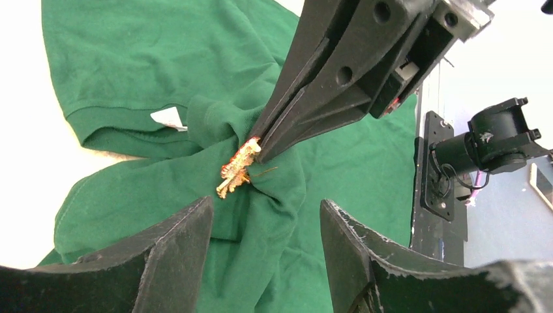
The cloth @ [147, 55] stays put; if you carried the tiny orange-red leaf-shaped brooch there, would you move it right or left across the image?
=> left
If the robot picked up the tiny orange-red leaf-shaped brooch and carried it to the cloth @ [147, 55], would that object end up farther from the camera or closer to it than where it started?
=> farther
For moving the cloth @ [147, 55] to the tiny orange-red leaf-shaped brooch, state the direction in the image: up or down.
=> down
